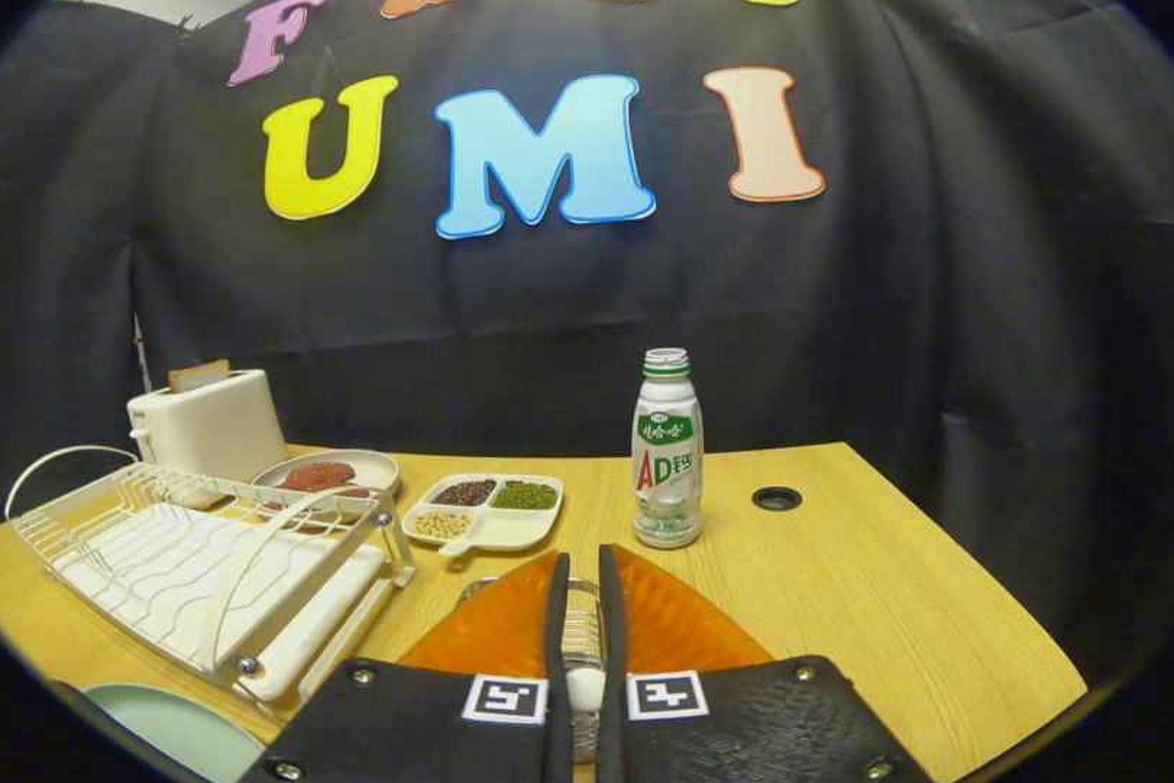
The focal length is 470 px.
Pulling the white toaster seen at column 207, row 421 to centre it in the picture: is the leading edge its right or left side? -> right
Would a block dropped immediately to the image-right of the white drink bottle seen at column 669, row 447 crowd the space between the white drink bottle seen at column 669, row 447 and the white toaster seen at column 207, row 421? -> no
